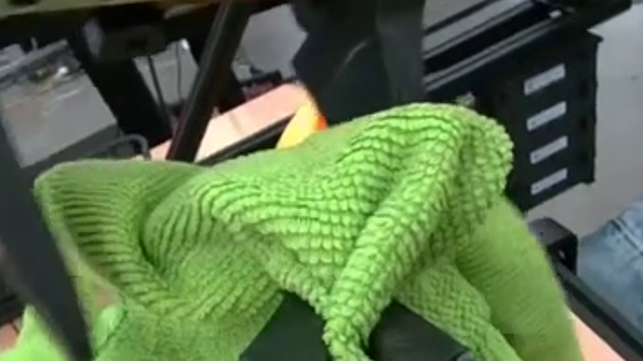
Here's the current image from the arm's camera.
Query: Tell me which of the point at 418,176 and the point at 573,22 sits nearer to the lens.
Result: the point at 418,176
Query: Find the distance between the point at 573,22 and the point at 226,127. No need to be exact. Write numbers in words.
Result: thirty-five centimetres
Query: Depth estimate for the point at 226,127, please. No need to be exact. Write numbers in words.
Result: sixty-four centimetres
